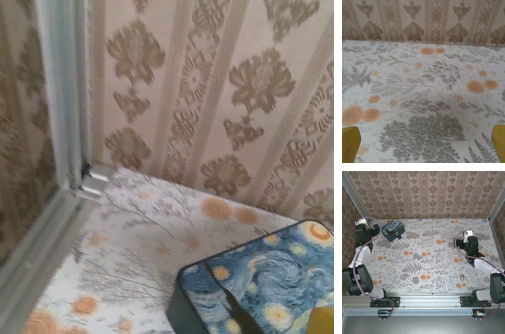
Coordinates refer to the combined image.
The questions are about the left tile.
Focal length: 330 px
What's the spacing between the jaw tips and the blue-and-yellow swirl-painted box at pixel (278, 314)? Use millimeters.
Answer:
212 millimeters
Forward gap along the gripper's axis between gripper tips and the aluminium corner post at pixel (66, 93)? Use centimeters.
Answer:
35.1 centimeters
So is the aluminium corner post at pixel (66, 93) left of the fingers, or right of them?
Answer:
left
